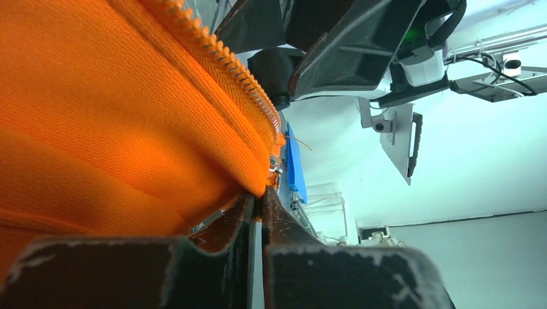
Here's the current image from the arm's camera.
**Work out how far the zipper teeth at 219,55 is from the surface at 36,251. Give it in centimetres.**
~7.9 centimetres

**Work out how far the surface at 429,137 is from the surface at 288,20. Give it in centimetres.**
~139.9 centimetres

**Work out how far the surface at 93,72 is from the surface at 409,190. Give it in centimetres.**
~204.9 centimetres

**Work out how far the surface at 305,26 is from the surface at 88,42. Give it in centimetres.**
~15.4 centimetres

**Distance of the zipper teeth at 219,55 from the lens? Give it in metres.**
Roughly 0.096 metres.

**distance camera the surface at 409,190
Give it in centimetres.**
186.6 centimetres, roughly.

